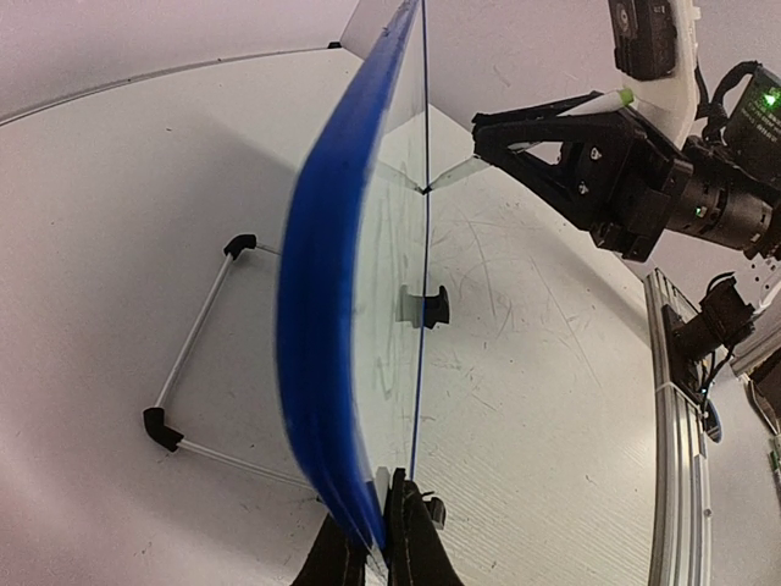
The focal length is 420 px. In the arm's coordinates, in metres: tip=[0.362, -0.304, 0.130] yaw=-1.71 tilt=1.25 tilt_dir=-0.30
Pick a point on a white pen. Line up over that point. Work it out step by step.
White pen: pixel (614, 100)
Where the gripper would land: (272, 549)
Error right in the image ≈ 0.095 m
Error up in the image ≈ 0.171 m
Image right, in the arm's axes = (cos(yaw), sin(yaw)) = (cos(-1.71), sin(-1.71)) = (-0.139, -0.990)
Image up, in the arm's axes = (-sin(yaw), cos(yaw)) = (0.990, -0.139)
Move = error right × image right + error up × image up = 0.095 × (-0.139, -0.990) + 0.171 × (0.990, -0.139) = (0.156, -0.118) m
New position = tip + move = (0.362, -0.304) + (0.156, -0.118) = (0.518, -0.422) m
Length of the move = √(0.156² + (-0.118)²) = 0.196 m
Lined up already (within 0.02 m)? 0.196 ≥ 0.02, so no
